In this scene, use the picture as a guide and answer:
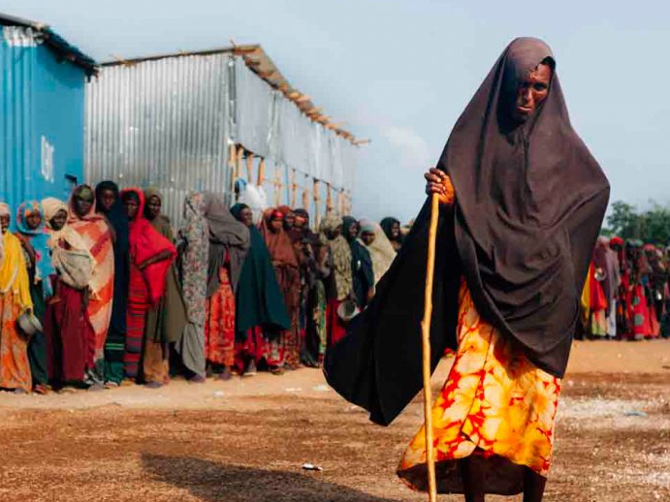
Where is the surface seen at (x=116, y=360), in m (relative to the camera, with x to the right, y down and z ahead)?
(-2.19, 1.10, 10.70)

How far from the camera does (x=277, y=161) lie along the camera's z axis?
74.3 ft

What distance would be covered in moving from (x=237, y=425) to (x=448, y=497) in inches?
115

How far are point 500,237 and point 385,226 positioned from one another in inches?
452

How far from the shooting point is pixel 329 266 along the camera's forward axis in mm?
13639

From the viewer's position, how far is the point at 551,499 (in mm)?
5052

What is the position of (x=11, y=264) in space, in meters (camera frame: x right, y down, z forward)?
(-2.96, 0.12, 9.75)

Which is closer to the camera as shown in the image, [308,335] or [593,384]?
[593,384]

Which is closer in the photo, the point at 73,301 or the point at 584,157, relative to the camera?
the point at 584,157

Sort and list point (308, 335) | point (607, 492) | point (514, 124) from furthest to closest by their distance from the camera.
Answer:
point (308, 335), point (607, 492), point (514, 124)

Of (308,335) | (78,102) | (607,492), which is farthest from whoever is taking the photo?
(78,102)

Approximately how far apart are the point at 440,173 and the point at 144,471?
99.4 inches

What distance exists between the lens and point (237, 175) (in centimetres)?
2003

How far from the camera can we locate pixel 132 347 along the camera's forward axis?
1072cm

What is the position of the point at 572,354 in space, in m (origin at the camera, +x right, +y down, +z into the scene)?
(3.70, 1.61, 16.70)

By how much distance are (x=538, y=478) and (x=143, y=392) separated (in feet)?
21.6

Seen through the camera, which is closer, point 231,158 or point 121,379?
point 121,379

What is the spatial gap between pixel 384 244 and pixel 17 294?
6255 mm

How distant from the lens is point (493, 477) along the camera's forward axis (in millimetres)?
4283

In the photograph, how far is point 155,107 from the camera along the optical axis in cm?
2013

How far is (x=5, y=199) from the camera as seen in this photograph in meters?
15.1

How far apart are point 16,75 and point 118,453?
1026 centimetres

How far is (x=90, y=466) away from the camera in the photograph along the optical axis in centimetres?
580
